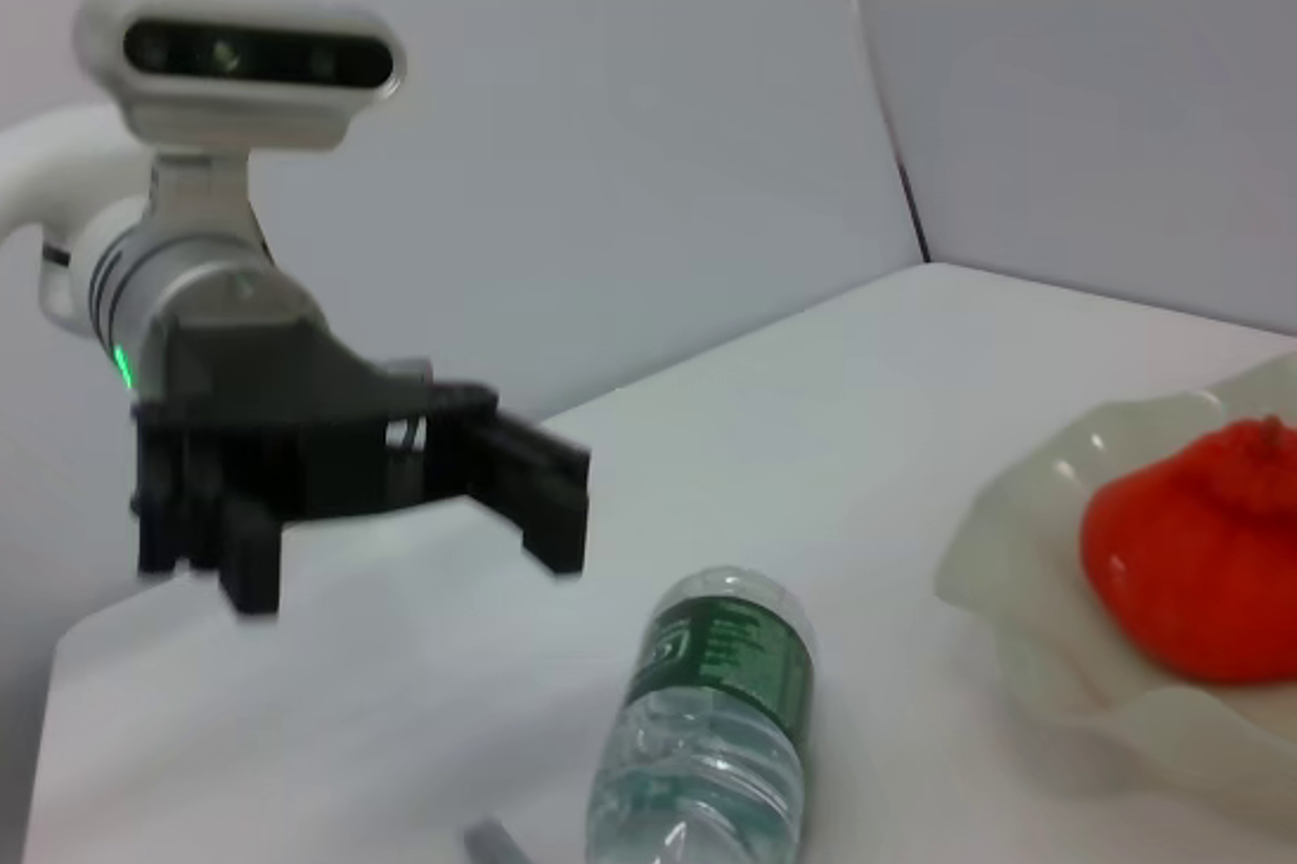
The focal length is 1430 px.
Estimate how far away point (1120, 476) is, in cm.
48.9
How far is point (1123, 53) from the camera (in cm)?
68.8
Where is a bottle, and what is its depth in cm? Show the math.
Position in the image: (694, 810)
Opposite edges: (610, 738), (803, 753)
Apparent span = √((803 - 610)² + (753 - 738)²) = 194 px
Actual span ≈ 5.6 cm
Depth = focal length × actual span / apparent span = 1430 × 5.6 / 194 = 41.3 cm
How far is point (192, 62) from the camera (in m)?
0.393
